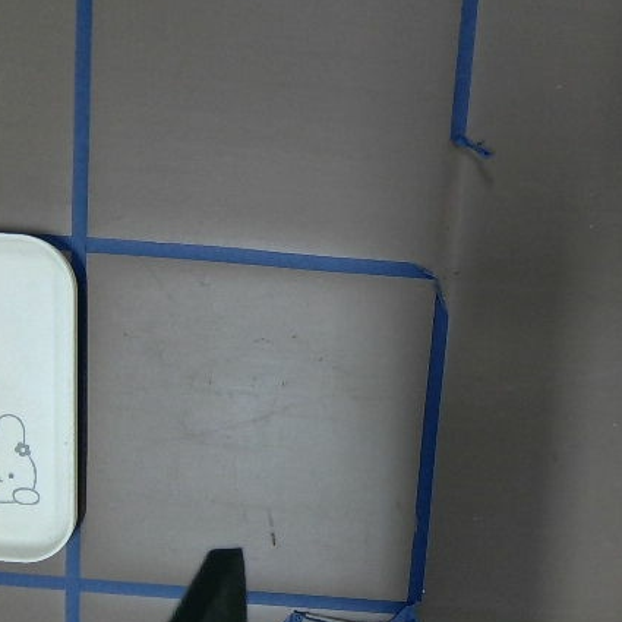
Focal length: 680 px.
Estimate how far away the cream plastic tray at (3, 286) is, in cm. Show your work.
Real span: about 22.6 cm
Opposite edges: (5, 234), (5, 559)
Span in the image = 559 - 234 = 325 px
Depth = focal length * real span / span in the image = 680 * 22.6 / 325 = 47.3 cm
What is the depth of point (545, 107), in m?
0.436
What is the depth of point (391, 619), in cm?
48.4
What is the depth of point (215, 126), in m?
0.435
